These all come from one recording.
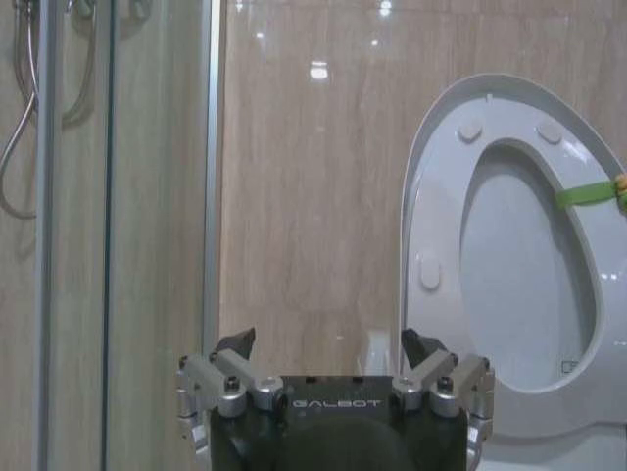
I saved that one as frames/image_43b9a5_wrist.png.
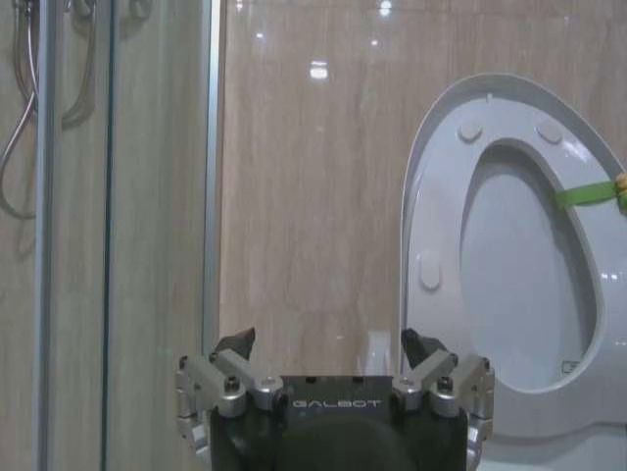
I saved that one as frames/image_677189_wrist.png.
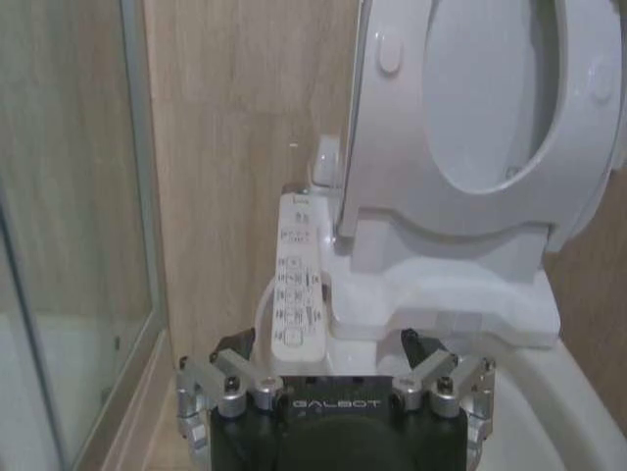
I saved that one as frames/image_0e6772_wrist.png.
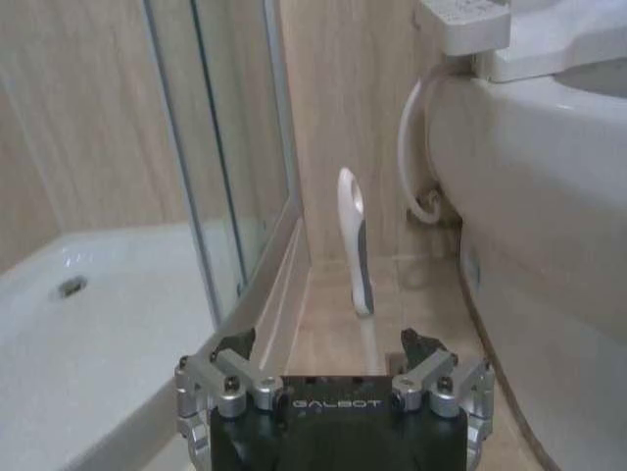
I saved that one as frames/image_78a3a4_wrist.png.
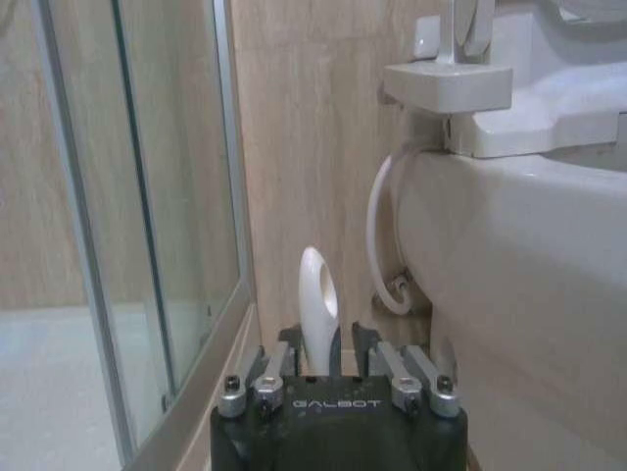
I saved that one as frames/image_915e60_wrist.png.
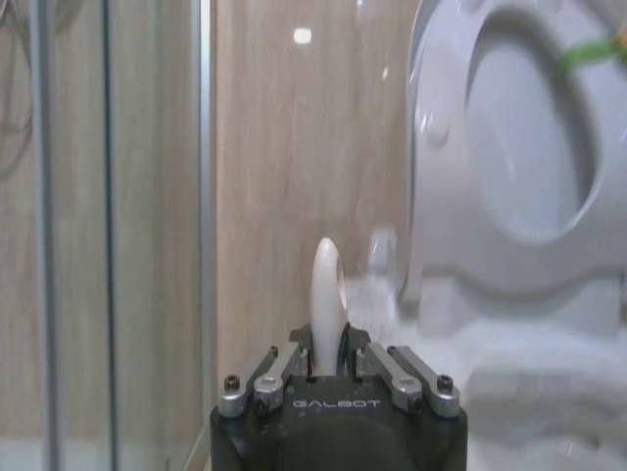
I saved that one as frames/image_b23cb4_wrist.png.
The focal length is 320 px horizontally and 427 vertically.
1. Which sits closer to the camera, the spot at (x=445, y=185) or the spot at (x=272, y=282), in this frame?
the spot at (x=445, y=185)
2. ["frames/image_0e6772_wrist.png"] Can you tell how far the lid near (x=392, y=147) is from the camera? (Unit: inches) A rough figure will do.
17 in
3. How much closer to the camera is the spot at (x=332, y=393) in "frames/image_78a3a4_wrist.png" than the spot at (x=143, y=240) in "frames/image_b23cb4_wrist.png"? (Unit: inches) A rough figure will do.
16 in
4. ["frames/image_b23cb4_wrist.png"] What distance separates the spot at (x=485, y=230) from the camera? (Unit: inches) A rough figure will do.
19 in
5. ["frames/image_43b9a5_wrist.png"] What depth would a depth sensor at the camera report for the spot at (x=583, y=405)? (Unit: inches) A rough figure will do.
18 in
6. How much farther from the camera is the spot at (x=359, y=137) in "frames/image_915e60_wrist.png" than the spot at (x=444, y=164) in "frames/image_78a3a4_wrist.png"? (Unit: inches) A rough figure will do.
4 in
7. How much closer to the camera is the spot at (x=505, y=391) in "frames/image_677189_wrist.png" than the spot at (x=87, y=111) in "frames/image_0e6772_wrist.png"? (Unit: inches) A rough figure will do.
4 in
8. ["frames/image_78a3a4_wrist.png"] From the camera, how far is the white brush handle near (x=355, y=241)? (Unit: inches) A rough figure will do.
11 in
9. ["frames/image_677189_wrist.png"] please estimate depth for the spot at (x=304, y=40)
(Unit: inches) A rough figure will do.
33 in
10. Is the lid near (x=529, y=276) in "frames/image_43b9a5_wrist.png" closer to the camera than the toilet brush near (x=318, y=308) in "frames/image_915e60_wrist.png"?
no
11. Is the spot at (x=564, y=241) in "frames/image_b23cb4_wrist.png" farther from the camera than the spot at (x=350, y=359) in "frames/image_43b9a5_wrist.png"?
no
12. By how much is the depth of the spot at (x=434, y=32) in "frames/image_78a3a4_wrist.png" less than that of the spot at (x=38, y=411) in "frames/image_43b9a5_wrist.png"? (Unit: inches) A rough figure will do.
15 in
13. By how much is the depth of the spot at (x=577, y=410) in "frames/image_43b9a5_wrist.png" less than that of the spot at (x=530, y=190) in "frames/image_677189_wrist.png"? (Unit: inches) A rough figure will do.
4 in
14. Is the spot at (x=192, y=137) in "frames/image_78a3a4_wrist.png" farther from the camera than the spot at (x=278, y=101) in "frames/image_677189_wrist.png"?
no
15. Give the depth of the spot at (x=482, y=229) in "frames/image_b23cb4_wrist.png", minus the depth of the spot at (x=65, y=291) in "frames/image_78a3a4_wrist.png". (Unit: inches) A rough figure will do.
-15 in
